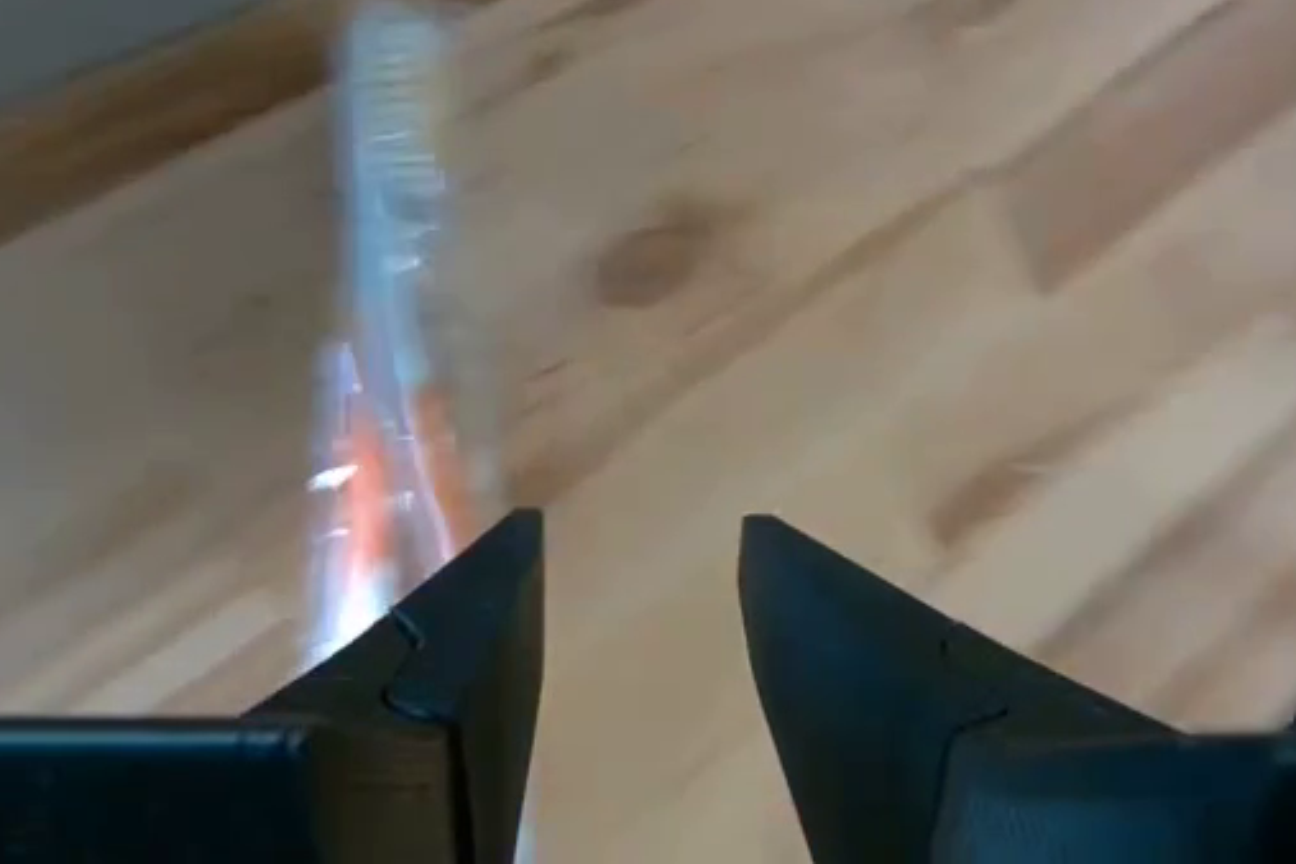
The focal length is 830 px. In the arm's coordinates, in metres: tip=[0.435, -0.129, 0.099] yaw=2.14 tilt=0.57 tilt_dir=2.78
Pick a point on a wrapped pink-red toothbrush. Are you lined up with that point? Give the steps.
Wrapped pink-red toothbrush: at (379, 430)
Where the gripper would land: (450, 495)
Gap right in the picture ≈ -0.015 m
Gap up in the picture ≈ 0.013 m
Picture right, in the arm's axes = (cos(yaw), sin(yaw)) = (cos(2.14), sin(2.14)) = (-0.539, 0.842)
Picture up, in the arm's axes = (-sin(yaw), cos(yaw)) = (-0.842, -0.539)
Move = gap right × picture right + gap up × picture up = -0.015 × (-0.539, 0.842) + 0.013 × (-0.842, -0.539) = (-0.003, -0.020) m
New position = tip + move = (0.435, -0.129) + (-0.003, -0.020) = (0.432, -0.149) m
Length of the move = √((-0.003)² + (-0.020)²) = 0.02022 m
Lined up (within 0.02 m)? 0.02022 ≥ 0.02, so no
